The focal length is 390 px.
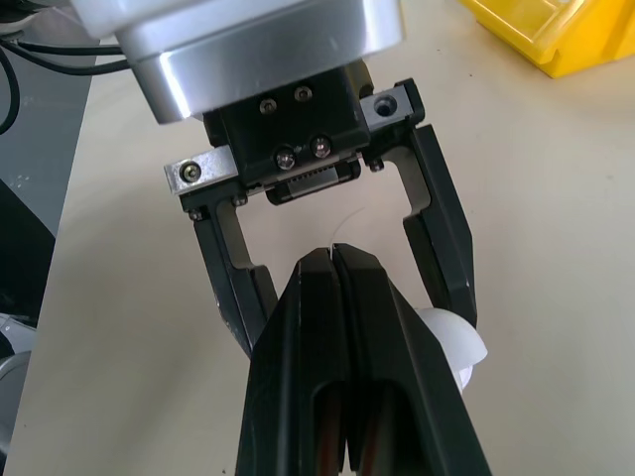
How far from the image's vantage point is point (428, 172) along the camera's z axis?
0.374 ft

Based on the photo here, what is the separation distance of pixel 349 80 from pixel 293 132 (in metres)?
0.020

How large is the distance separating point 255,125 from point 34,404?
0.516 ft

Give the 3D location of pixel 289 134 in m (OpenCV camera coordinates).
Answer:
(-0.005, -0.026, 0.098)

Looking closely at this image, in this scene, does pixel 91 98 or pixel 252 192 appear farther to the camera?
pixel 91 98

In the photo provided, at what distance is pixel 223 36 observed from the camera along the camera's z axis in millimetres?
67

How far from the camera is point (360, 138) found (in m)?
0.099

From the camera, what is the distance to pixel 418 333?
6.6cm

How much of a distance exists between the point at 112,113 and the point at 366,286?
0.979 feet

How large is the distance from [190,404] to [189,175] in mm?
94

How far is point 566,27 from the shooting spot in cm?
21.0

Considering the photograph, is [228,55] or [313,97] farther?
[313,97]

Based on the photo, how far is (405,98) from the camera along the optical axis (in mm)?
110

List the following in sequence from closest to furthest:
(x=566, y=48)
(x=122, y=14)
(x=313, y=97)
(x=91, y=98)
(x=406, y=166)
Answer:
(x=122, y=14)
(x=313, y=97)
(x=406, y=166)
(x=566, y=48)
(x=91, y=98)

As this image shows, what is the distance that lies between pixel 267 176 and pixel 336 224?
0.082m

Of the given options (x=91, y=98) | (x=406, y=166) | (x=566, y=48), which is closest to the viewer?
(x=406, y=166)

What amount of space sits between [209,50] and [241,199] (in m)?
0.055

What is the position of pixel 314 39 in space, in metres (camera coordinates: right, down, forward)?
(0.001, -0.035, 0.069)

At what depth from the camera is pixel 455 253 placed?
4.38 inches

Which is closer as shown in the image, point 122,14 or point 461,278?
point 122,14

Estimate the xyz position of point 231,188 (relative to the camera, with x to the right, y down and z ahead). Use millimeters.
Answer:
(-23, -14, 113)

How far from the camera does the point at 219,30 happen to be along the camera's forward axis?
0.217 ft

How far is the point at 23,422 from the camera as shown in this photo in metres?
0.158
